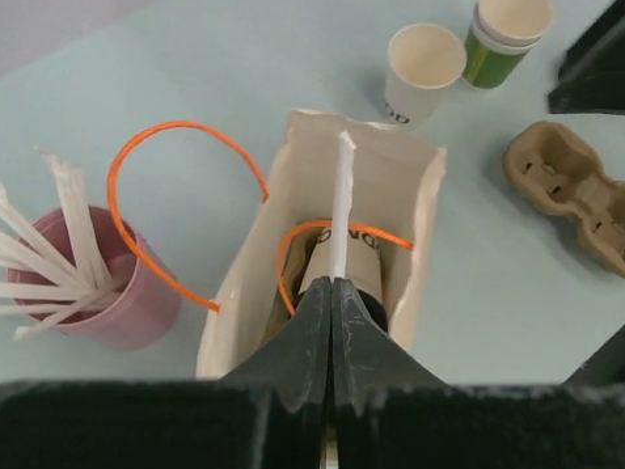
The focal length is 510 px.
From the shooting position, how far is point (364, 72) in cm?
67.5

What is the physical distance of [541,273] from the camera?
1.946ft

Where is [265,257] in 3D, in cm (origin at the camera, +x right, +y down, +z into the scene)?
(-3.2, 1.6, 36.1)

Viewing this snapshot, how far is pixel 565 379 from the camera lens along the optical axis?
0.556m

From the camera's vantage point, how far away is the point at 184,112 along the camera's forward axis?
64.7cm

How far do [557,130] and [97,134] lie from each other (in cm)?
55.8

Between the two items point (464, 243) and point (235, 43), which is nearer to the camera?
point (464, 243)

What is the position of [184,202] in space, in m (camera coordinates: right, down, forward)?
(-0.150, -0.038, 0.606)

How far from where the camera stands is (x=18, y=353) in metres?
0.545

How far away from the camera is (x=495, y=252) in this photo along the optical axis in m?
0.600

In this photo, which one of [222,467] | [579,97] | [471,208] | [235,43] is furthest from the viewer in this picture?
[235,43]

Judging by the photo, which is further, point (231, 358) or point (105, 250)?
point (105, 250)

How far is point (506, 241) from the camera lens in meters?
0.604

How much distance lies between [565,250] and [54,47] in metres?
0.693

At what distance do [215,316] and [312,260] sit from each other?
0.203 meters

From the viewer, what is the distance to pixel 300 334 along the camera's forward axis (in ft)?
0.324

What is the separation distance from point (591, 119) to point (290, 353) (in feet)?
2.336

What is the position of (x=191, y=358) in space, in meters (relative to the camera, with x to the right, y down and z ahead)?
(-0.126, 0.130, 0.549)

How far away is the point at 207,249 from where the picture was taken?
0.588 m

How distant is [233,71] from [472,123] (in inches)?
12.58

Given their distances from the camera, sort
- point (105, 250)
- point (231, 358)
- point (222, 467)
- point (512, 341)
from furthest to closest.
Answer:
point (512, 341), point (105, 250), point (231, 358), point (222, 467)

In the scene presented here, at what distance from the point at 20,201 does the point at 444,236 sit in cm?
49.5

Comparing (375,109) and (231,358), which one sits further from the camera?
(375,109)
